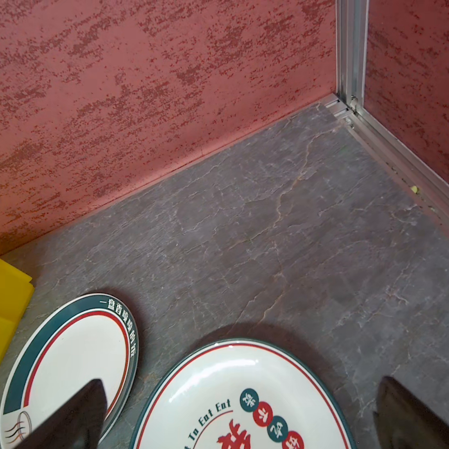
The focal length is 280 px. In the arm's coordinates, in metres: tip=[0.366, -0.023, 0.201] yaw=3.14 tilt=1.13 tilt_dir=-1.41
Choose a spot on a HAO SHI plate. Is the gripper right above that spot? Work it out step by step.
HAO SHI plate: pixel (242, 422)
Going straight down, the gripper lands at: (304, 432)
Gap right in the picture ~ -0.056 m
Gap up in the picture ~ 0.009 m
Picture right, in the arm's axes = (cos(yaw), sin(yaw)) = (cos(3.14), sin(3.14)) = (-1.000, 0.002)
Picture up, in the arm's axes = (-sin(yaw), cos(yaw)) = (-0.002, -1.000)
Move = gap right * picture right + gap up * picture up = -0.056 * (-1.000, 0.002) + 0.009 * (-0.002, -1.000) = (0.056, -0.009) m
New position = tip + move = (0.366, -0.023) + (0.056, -0.009) = (0.422, -0.032) m
Length of the move = sqrt(0.056**2 + (-0.009)**2) = 0.057 m
Lined up (within 0.02 m)? 0.057 >= 0.02, so no
